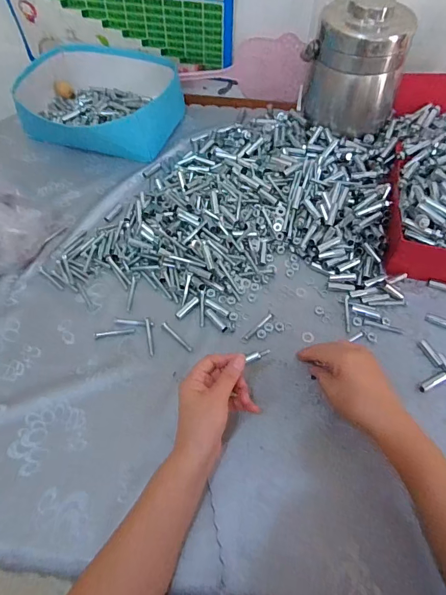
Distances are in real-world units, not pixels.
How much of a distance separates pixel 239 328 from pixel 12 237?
357 mm

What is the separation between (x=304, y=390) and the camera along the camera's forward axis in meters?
0.503

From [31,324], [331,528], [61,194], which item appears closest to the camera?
[331,528]

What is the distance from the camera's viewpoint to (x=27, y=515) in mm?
424

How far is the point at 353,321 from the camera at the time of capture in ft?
1.806

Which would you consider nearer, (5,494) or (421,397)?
(5,494)

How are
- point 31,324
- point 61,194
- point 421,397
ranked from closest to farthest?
point 421,397 < point 31,324 < point 61,194

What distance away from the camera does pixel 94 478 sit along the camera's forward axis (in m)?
0.442

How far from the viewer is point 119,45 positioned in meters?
0.831

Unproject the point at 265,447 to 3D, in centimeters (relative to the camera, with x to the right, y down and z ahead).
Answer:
(5.0, 17.8, 46.4)

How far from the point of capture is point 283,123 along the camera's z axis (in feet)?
2.432

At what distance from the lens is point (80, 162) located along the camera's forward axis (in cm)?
76.9

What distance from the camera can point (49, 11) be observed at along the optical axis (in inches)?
31.37

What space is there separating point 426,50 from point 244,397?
770 mm

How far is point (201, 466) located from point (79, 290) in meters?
0.330

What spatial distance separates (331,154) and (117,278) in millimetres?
419

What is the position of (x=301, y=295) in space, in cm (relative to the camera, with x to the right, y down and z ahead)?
(11.6, -0.3, 57.9)

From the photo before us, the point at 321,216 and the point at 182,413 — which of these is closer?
the point at 182,413

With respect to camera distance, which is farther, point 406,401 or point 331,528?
point 406,401

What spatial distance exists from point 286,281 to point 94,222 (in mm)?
339

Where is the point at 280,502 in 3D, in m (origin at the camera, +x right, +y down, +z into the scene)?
(0.063, 0.225, 0.431)

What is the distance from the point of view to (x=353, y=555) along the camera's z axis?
0.399 meters

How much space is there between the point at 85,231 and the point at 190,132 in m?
0.315
